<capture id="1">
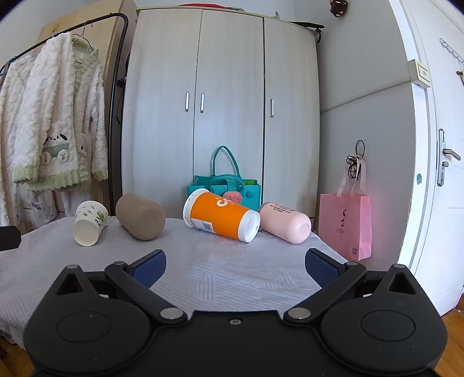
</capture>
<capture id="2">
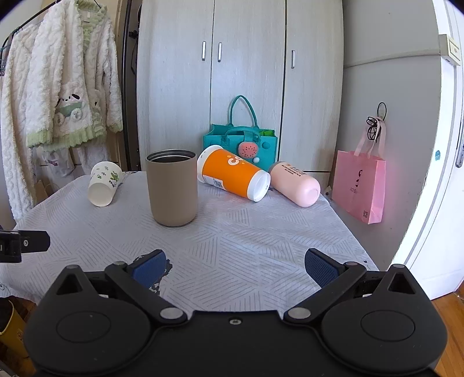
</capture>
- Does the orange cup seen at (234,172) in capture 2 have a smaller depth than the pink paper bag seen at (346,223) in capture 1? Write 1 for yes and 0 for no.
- 1
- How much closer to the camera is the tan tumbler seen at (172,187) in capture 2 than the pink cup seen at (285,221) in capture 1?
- 10.1 cm.
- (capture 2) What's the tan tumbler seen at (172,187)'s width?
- 7.1 cm.
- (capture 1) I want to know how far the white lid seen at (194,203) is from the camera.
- 41.1 cm.
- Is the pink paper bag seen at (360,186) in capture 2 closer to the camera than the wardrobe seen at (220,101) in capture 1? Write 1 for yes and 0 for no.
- 1
